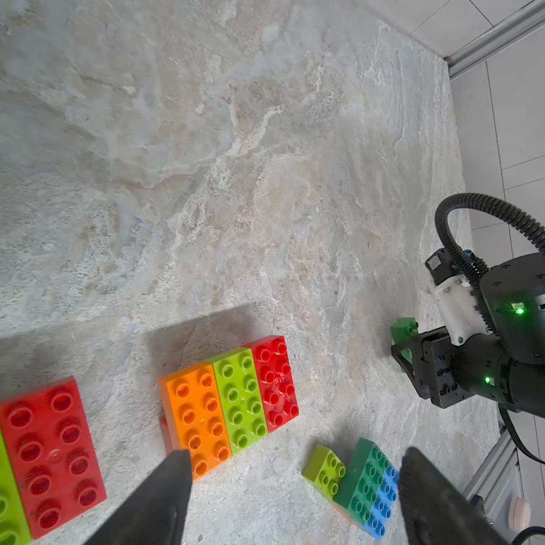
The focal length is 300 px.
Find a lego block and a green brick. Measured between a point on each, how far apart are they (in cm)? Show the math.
Lego block: at (42, 418), depth ≈ 14.9 cm
Green brick: at (233, 364), depth ≈ 21.4 cm
Gap across the image ≈ 8.1 cm
Depth gap = 21.4 - 14.9 = 6.5 cm
Straight-line distance = sqrt(gap across the image^2 + depth gap^2) = sqrt(8.1^2 + 6.5^2) = 10.4 cm
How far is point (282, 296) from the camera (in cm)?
29.3
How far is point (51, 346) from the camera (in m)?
0.181
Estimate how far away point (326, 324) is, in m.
0.328
